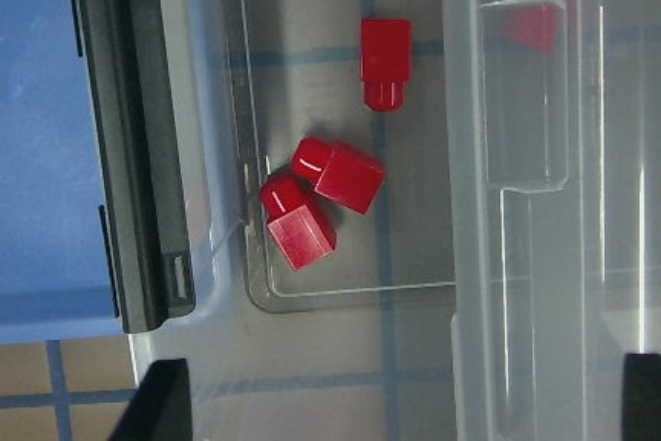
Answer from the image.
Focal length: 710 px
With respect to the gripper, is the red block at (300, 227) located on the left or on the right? Left.
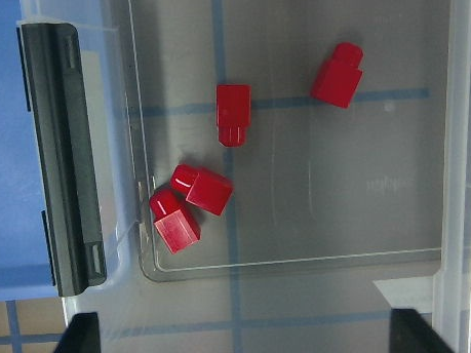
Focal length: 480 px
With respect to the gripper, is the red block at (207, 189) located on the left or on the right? Left.
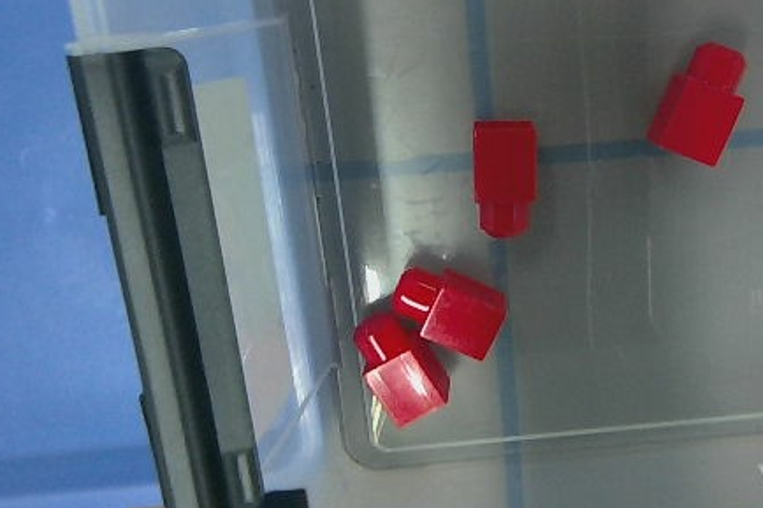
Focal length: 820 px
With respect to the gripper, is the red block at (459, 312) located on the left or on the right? Left.
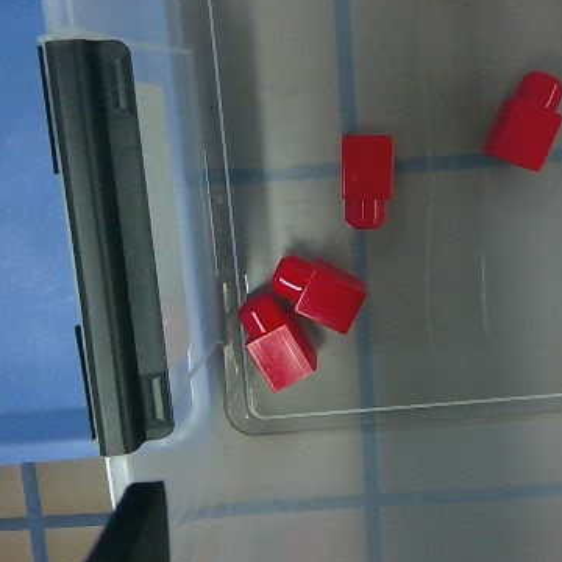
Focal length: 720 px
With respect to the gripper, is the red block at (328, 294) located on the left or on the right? Left.
